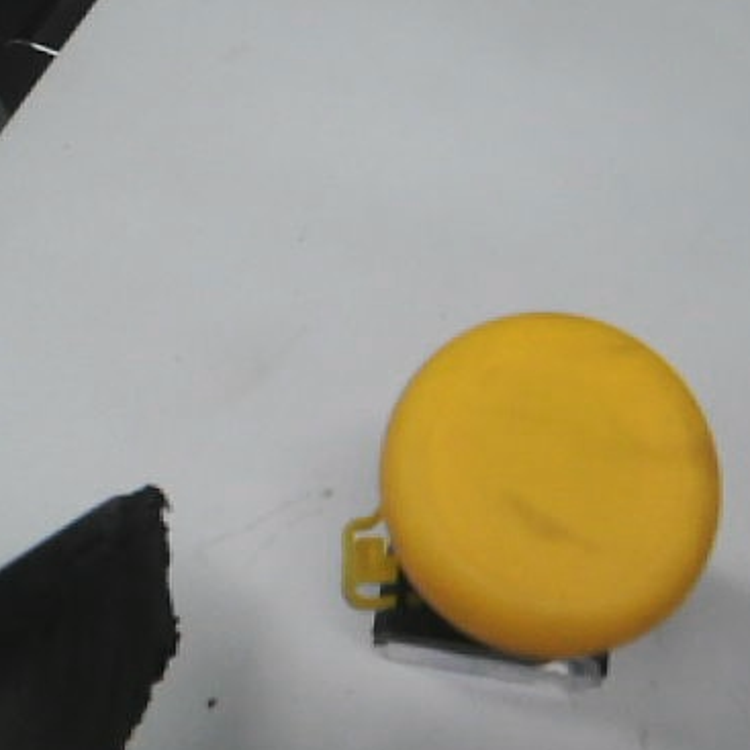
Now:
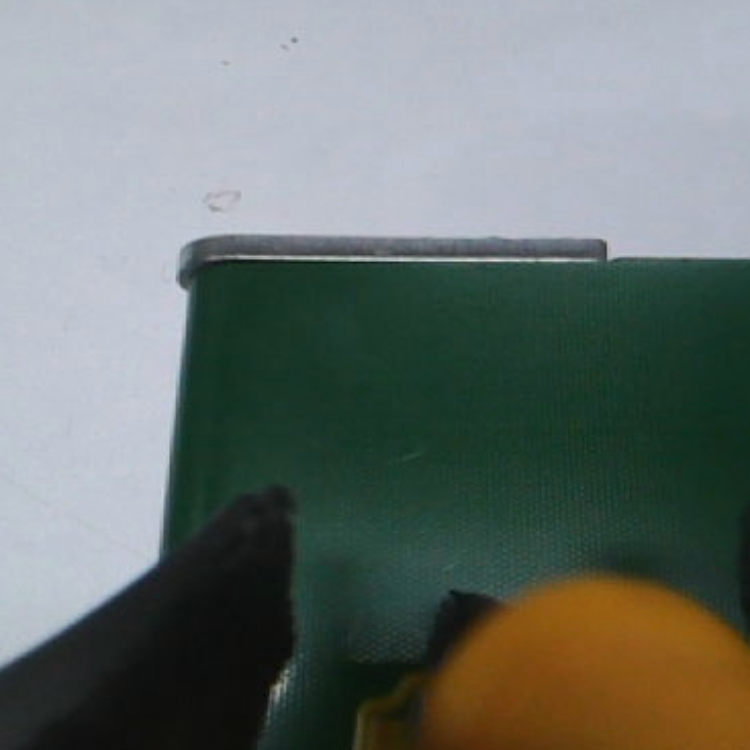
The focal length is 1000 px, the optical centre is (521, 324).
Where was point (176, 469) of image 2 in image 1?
out of view
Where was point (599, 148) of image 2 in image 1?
out of view
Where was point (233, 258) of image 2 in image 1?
out of view
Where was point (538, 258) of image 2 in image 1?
out of view
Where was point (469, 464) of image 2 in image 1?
out of view
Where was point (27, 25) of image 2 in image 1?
out of view
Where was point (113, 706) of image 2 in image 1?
on the gripper
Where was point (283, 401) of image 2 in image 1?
out of view
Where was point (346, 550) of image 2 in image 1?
out of view
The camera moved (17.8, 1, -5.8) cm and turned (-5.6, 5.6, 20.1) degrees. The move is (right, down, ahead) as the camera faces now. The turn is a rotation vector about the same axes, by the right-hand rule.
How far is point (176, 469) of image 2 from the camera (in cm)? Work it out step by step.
Same point in image 1: out of view, so can't triangulate
Depth by eye ≈ 17.4 cm
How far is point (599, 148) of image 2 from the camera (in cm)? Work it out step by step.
Same point in image 1: out of view, so can't triangulate
Depth by eye ≈ 27.9 cm
